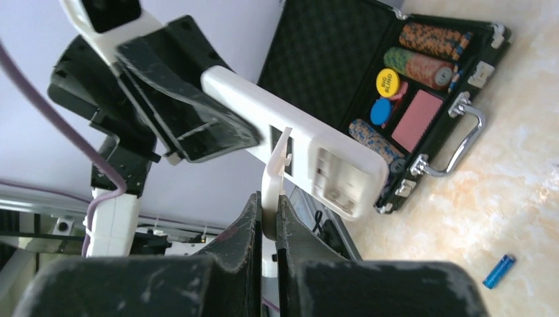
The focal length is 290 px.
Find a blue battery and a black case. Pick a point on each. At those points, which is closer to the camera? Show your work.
Blue battery: pixel (501, 269), depth ≈ 30.8 cm
Black case: pixel (336, 34), depth ≈ 55.5 cm
Depths: 30.8 < 55.5
Closer to the camera: blue battery
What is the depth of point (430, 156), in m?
0.42
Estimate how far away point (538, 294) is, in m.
0.28
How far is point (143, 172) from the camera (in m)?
0.33
